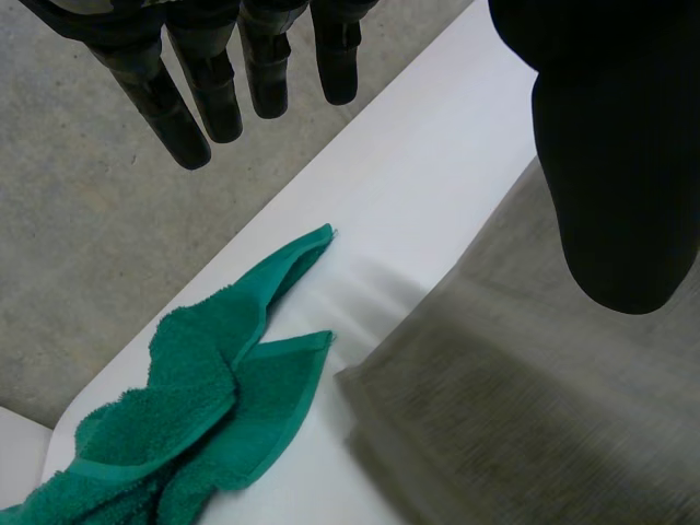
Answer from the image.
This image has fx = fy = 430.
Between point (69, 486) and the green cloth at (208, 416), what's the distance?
3.0 in
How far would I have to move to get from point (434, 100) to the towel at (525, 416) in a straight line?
14.7 in
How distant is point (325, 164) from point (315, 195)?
2.8 in
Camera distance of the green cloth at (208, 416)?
10.4 in
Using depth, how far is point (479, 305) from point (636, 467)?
4.3 in
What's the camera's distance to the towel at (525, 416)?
7.3 in
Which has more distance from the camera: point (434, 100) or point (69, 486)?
point (434, 100)
